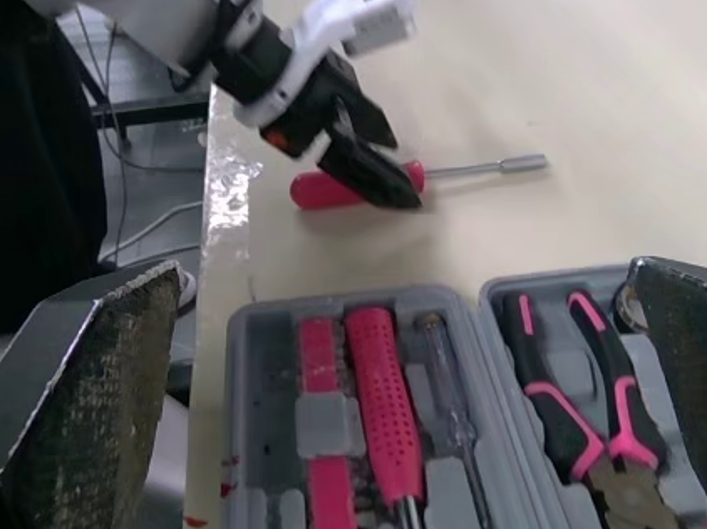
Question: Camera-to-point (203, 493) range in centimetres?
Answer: 27.7 cm

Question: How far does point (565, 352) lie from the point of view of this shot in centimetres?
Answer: 31.7 cm

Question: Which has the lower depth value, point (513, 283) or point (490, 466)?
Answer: point (490, 466)

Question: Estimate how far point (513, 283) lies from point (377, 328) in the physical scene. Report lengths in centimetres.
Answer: 7.7 cm

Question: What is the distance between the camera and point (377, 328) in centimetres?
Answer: 32.0 cm

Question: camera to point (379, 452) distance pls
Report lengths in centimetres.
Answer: 27.3 cm

